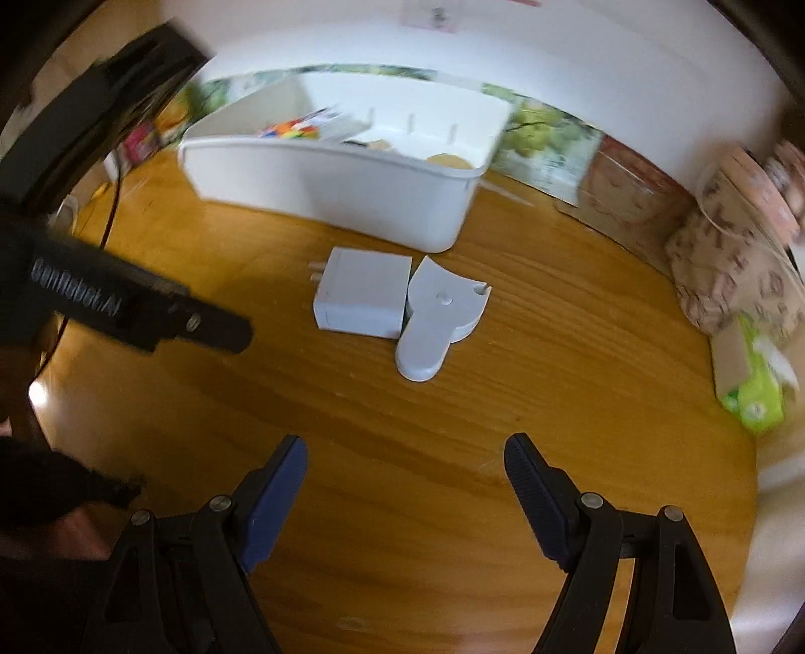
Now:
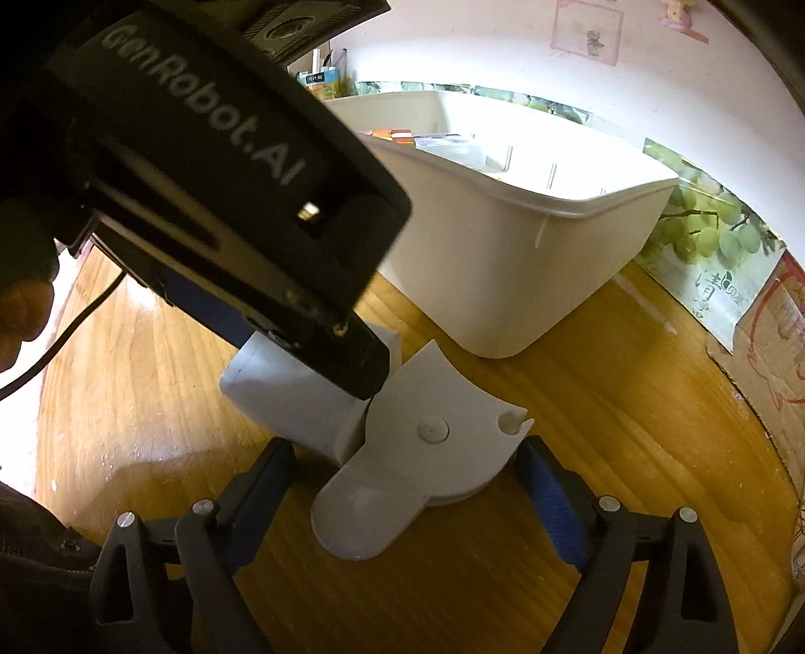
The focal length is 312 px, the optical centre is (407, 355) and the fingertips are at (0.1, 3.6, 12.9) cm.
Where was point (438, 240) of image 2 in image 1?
[399, 198]
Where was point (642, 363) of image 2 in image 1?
[522, 229]
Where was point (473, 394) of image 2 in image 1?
[456, 279]
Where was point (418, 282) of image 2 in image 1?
[373, 224]
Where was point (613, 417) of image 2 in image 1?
[522, 263]
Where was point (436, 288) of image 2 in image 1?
[396, 224]
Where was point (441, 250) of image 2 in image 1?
[401, 203]
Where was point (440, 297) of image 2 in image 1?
[401, 228]
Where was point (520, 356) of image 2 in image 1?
[454, 246]
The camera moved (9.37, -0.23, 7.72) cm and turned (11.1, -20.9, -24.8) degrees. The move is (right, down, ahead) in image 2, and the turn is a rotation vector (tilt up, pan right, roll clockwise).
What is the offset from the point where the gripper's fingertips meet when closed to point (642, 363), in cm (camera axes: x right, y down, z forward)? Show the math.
Match in image 1: (522, 229)
Lens distortion: too large to triangulate
Depth by eye ~ 14.4 cm
Right of the camera ~ 13.8 cm
Down from the camera ~ 0.5 cm
Offset = (right, down, depth) - fingertips = (13.8, 0.5, 14.4) - (0.1, 3.6, 12.9) = (13.7, -3.1, 1.5) cm
Between the fingers? no
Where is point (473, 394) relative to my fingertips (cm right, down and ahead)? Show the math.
Match in image 1: (456, 279)
Lens distortion: small
Without the rotation = (456, 279) rotated by (-11.1, 20.9, 24.8) degrees = (599, 391)
Disparity in x = 599 - 473 = 126 px
Pixels from centre = 599 - 407 = 192 px
Depth = (focal length * move right - pixels from centre * move ahead) / disparity = (312 * 9.37 - 192 * 7.72) / 126 = (2923.44 - 1482.24) / 126 = 1441.2 / 126 = 11.4 cm
Right of the camera = (x - centre x) * depth / focal length = (473 - 407) * 11.4 / 312 = 2.4 cm
Down from the camera = (y - centre y) * depth / focal length = (394 - 355) * 11.4 / 312 = 1.4 cm
Offset = (right, down, depth) - fingertips = (2.4, 1.4, 11.4) - (0.1, 3.6, 12.9) = (2.3, -2.2, -1.5) cm
Between the fingers? no
